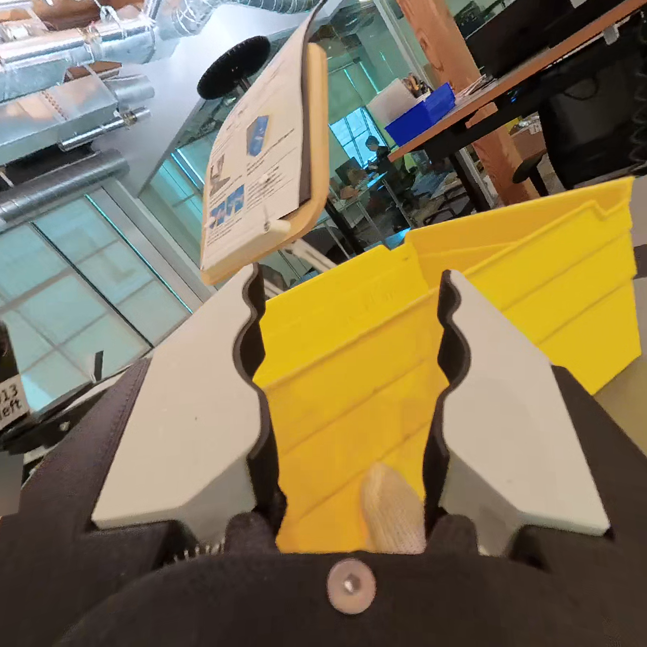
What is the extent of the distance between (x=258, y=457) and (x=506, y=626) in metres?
0.04

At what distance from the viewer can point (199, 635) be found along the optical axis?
48 mm

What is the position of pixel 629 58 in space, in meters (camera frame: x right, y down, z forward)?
(1.211, -1.048, 1.459)

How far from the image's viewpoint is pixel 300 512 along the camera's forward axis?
152 mm

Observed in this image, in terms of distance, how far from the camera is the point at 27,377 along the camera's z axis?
4.78 meters

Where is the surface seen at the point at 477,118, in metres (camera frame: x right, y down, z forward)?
(0.715, -0.942, 1.754)

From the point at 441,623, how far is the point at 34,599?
5.1cm

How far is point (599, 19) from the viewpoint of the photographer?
105.8 cm

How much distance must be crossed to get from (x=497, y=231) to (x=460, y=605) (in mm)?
260

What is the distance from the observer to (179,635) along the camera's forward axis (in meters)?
0.05

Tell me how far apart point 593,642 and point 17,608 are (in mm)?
70

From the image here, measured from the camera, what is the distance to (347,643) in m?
0.05

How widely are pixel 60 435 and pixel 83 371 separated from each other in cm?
557.9

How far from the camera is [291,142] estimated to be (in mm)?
468

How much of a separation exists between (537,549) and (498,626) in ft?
0.05

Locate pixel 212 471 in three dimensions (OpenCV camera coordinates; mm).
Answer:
(-18, 24, 69)

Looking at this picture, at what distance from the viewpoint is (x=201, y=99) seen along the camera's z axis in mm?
3663

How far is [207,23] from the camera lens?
10.077ft
